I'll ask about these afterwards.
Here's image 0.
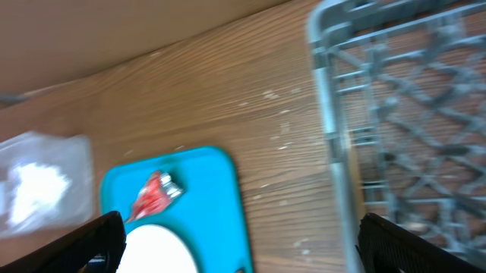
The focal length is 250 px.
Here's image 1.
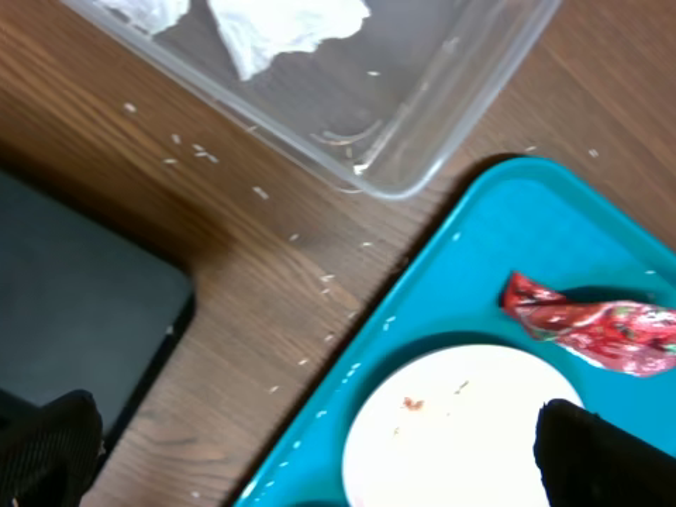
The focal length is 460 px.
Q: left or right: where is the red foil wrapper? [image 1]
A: right
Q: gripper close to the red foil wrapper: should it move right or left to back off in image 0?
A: right
